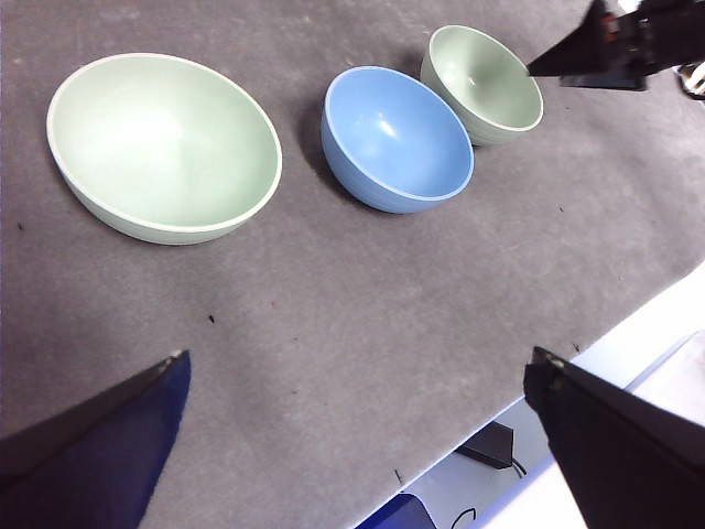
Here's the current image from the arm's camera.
1. Which is closer to the camera if you compare the point at column 169, row 131 and the point at column 206, row 53?
A) the point at column 169, row 131
B) the point at column 206, row 53
A) the point at column 169, row 131
2. I'm wondering how far the point at column 517, row 299 is from the blue bowl at pixel column 397, row 139.
A) 0.282 m
B) 0.184 m
B) 0.184 m
3. Who's farther from the camera here, the blue bowl at pixel column 397, row 139 or the point at column 650, row 293?
A) the blue bowl at pixel column 397, row 139
B) the point at column 650, row 293
B) the point at column 650, row 293
4. Can you tell if the point at column 653, row 153 is closer to the camera than the point at column 45, row 141?
A) No
B) Yes
A) No
